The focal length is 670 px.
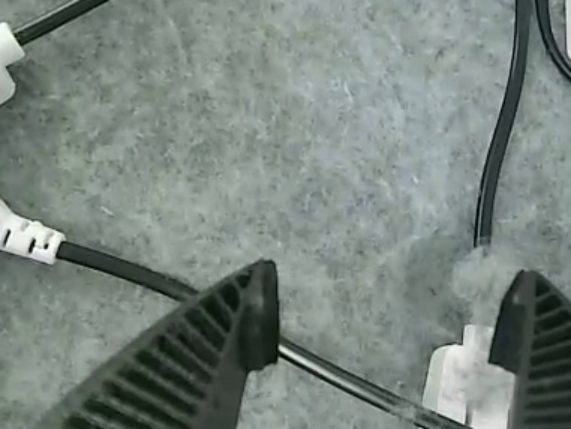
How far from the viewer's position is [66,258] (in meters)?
0.20

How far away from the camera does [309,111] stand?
21.7 centimetres

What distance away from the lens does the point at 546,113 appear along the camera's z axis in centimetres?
22.0

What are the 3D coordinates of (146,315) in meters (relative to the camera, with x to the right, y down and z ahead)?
(-0.041, 0.030, 0.206)

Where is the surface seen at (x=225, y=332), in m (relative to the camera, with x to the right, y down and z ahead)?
(-0.010, 0.019, 0.112)

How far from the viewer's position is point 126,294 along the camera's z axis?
20.7 cm

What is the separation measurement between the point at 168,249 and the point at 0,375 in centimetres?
5.8

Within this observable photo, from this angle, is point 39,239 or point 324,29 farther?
point 324,29

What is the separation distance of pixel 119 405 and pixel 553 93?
18.3 cm

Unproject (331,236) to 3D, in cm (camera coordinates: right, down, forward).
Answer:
(1.5, 0.7, 21.1)

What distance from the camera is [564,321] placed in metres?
0.11

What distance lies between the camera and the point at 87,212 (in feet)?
0.69

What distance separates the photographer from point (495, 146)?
0.698ft

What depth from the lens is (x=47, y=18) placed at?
20.9 cm

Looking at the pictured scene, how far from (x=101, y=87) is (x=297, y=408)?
116 mm

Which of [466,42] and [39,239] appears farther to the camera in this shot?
[466,42]

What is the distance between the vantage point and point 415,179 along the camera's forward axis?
0.703 feet

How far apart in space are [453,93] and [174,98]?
0.09 m

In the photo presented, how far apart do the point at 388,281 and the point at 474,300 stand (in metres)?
0.03

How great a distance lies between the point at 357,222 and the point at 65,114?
0.10 m
